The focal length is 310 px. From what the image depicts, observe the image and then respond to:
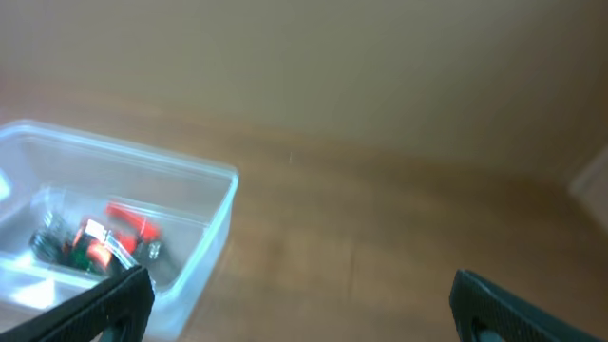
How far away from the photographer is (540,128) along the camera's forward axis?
62.8 cm

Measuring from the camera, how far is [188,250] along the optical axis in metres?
0.404

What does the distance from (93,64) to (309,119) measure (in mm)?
495

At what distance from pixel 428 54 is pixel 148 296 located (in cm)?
61.6

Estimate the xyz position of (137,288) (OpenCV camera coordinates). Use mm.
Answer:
(-46, 33, 86)

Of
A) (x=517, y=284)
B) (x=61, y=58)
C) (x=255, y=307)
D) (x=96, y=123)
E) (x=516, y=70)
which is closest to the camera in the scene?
(x=255, y=307)

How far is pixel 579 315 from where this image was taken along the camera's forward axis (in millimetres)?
413

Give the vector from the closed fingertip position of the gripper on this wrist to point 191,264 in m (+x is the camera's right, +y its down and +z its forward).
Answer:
(-0.100, 0.051, 0.185)

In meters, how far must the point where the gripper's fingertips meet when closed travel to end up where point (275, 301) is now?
0.298

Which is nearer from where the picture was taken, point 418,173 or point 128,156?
point 128,156

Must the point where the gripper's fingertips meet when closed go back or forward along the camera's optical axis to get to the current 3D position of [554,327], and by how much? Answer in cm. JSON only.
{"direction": "back", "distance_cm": 3.4}

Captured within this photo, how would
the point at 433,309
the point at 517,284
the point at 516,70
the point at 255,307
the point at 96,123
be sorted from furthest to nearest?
the point at 96,123
the point at 516,70
the point at 517,284
the point at 433,309
the point at 255,307

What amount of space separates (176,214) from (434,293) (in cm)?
37.5

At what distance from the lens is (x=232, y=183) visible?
0.390 metres

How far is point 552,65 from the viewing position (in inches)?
21.99

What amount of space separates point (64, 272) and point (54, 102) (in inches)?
18.96

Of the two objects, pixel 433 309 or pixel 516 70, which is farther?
pixel 516 70

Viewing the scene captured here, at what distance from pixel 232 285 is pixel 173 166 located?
0.169 meters

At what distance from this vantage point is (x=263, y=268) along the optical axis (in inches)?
15.74

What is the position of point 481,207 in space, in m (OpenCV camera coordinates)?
(0.339, 0.071, 0.577)

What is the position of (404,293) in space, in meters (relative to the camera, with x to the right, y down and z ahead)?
(0.135, 0.161, 0.401)

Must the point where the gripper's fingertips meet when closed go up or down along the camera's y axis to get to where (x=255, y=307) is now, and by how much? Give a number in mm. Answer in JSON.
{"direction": "down", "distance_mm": 124}

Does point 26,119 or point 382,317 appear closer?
point 382,317

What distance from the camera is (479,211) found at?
0.568 metres

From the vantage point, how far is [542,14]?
1.695 feet

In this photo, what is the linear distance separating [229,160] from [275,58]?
0.224 meters

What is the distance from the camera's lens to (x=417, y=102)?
63.1 cm
